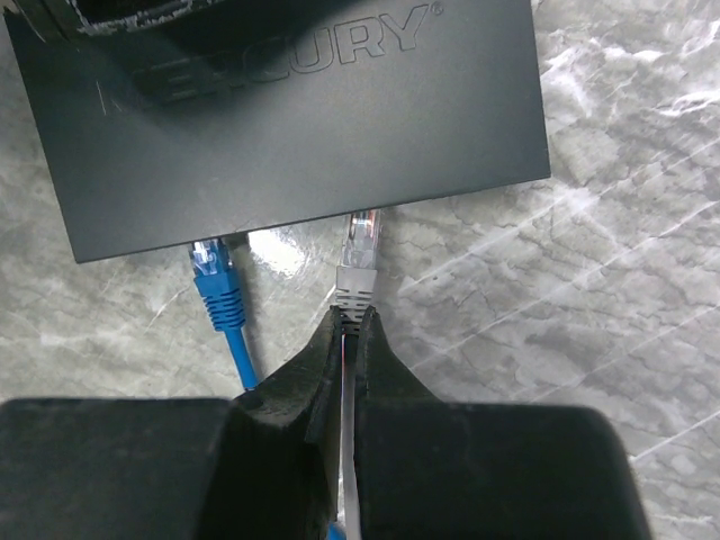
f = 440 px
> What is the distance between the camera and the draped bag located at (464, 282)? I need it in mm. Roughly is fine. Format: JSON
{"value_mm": null}
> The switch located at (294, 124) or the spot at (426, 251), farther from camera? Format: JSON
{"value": "spot at (426, 251)"}
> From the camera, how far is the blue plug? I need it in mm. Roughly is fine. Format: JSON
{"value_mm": 158}
